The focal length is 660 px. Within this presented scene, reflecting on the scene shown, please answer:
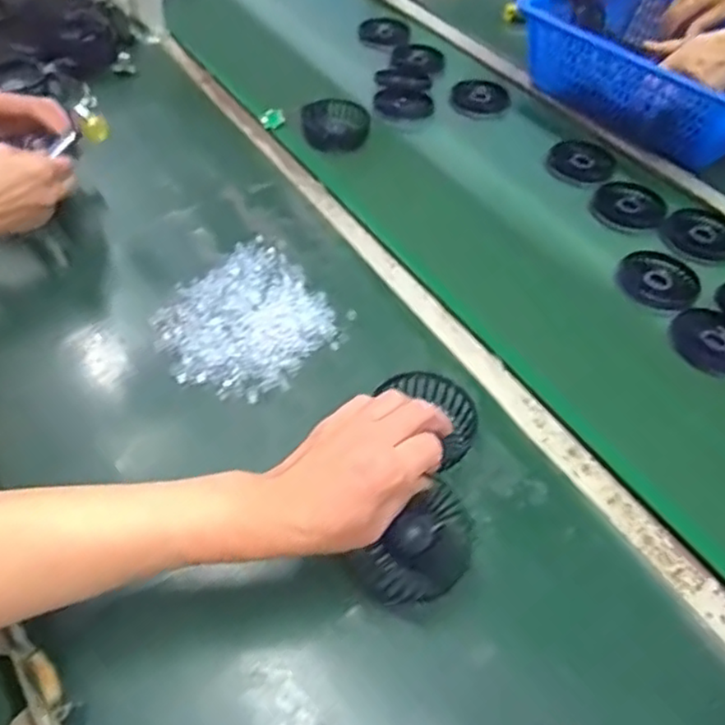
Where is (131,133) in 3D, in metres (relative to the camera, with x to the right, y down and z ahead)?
(-0.294, -0.291, 0.834)

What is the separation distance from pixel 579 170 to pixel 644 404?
34.4 cm

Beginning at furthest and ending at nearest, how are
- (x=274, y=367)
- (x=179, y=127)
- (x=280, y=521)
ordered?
(x=179, y=127) > (x=274, y=367) > (x=280, y=521)

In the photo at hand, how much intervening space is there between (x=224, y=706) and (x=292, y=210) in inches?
20.15

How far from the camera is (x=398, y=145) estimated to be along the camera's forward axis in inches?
32.90

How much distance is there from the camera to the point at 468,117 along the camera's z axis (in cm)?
92.6

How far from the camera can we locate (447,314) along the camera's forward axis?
2.178 feet

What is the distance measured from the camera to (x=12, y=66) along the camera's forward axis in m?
0.896

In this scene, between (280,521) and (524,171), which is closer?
(280,521)

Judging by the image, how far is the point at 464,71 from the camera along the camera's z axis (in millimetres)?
1022

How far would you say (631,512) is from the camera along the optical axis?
1.738ft

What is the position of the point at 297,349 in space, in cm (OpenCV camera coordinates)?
(-6.0, -1.2, 60.5)

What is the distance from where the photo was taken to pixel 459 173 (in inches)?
32.42

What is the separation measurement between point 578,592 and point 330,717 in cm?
19.4

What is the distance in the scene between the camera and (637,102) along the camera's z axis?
86.5cm

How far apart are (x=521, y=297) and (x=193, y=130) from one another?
18.43 inches

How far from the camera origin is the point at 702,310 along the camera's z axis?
687 millimetres

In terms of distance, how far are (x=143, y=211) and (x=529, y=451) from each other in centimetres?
49.2

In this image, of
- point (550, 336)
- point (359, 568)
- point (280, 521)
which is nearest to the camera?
point (280, 521)

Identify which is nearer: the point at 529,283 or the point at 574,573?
the point at 574,573

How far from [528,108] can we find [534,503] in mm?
647

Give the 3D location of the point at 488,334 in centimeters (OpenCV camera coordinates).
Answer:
(14.1, -3.1, 73.0)

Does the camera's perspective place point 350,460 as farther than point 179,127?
No
